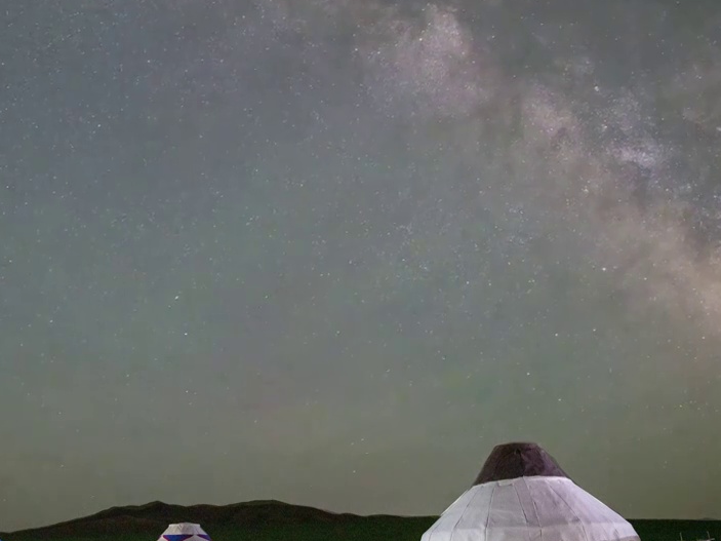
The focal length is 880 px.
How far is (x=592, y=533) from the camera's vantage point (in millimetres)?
15613

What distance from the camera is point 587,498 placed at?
16982mm

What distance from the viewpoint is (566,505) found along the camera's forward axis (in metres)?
16.3

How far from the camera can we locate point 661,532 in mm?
77130

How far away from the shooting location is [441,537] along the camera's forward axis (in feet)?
53.6

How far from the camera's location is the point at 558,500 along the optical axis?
16531mm

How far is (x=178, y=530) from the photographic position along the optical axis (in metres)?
22.6

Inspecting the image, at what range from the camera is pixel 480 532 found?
51.8ft
